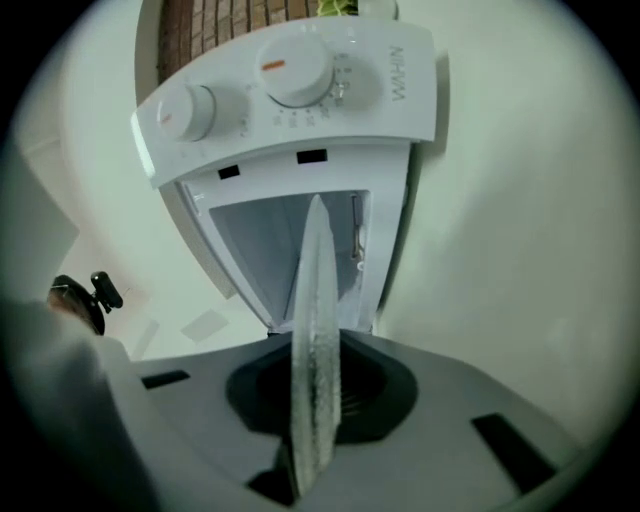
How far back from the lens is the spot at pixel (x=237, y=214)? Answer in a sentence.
The distance from the camera to the spot at pixel (x=237, y=214) is 7.8 inches.
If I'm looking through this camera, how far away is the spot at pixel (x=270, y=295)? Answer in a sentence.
In camera coordinates, the spot at pixel (x=270, y=295) has a depth of 11.5 inches.
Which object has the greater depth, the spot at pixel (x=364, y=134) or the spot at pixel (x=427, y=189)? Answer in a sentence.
Given the spot at pixel (x=364, y=134) and the spot at pixel (x=427, y=189), the farther one from the lens is the spot at pixel (x=427, y=189).
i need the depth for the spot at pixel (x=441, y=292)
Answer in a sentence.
Looking through the camera, the spot at pixel (x=441, y=292) is about 4.1 inches away.
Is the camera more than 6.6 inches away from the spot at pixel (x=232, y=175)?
no
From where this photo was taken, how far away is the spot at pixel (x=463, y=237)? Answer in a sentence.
The camera's distance to the spot at pixel (x=463, y=237) comes out to 3.1 inches.
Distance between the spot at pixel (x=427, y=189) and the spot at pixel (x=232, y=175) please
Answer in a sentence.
Taking depth into account, the spot at pixel (x=427, y=189) and the spot at pixel (x=232, y=175) are 7.1 inches apart.
